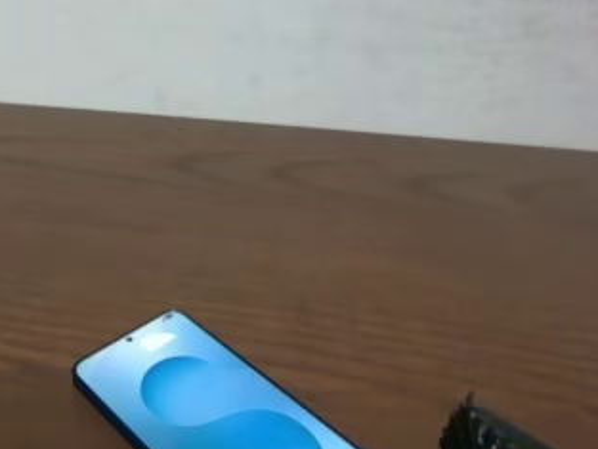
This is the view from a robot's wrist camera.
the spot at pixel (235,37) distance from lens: 564 millimeters
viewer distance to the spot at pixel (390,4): 565 millimeters
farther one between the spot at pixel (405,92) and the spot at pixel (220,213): the spot at pixel (405,92)
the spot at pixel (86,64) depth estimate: 561 millimeters
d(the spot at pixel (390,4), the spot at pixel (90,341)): 399 millimeters
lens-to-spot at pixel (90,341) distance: 329 millimeters
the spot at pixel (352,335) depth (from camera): 371 millimeters
